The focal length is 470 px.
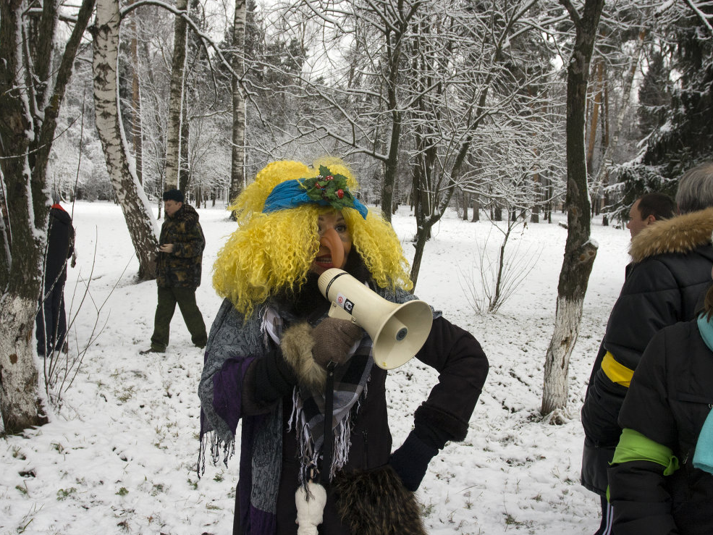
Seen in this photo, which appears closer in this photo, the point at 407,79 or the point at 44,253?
the point at 44,253

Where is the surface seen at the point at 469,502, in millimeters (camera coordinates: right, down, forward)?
(788, 1649, 3366)

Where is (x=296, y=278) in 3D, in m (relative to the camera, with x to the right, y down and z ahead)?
(-0.21, 0.04, 1.57)

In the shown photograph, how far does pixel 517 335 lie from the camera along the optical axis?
7480mm

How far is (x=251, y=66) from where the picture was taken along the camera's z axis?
6191 mm

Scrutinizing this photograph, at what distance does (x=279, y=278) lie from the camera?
1.53 m

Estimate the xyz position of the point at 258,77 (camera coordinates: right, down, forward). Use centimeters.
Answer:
(-209, -404, 981)

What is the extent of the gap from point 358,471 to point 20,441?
10.9ft

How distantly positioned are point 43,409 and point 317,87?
4.79 meters

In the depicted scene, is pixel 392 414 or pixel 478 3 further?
pixel 478 3

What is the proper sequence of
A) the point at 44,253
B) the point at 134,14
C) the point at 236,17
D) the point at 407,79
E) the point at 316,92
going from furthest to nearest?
the point at 134,14
the point at 236,17
the point at 407,79
the point at 316,92
the point at 44,253

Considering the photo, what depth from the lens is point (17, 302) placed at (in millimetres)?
3310

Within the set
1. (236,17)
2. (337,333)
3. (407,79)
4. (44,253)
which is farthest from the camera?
(236,17)

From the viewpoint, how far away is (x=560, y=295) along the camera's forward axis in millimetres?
4430

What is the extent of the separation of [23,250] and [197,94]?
12.7 metres

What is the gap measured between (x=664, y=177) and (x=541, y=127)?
2.70m

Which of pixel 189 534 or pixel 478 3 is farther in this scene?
pixel 478 3

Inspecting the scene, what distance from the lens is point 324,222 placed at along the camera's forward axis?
5.53 ft

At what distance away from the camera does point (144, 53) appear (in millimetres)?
17114

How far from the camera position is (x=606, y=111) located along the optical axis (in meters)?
21.3

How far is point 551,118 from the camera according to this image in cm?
1027

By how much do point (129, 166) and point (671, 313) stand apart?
7773 mm

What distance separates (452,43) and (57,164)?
22492 millimetres
